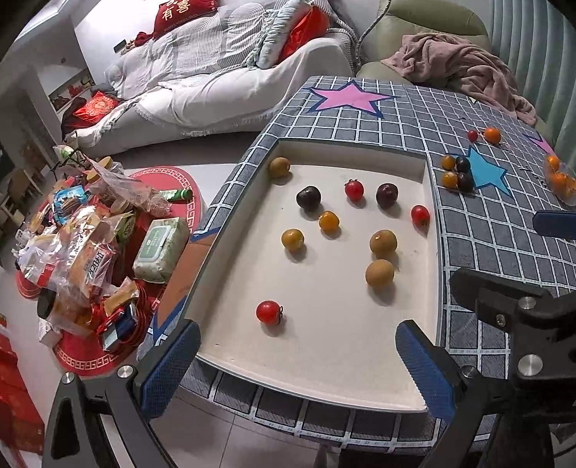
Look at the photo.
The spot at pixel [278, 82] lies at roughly 916 millimetres from the camera.
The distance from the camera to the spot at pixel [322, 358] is 175 millimetres.
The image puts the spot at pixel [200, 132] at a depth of 1266 millimetres.
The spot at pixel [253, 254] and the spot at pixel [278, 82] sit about 973 millimetres from each other.
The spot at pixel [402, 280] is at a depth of 204 millimetres.
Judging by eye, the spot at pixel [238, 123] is 1161 millimetres from the camera.
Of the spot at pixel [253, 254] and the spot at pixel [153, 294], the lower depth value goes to the spot at pixel [253, 254].
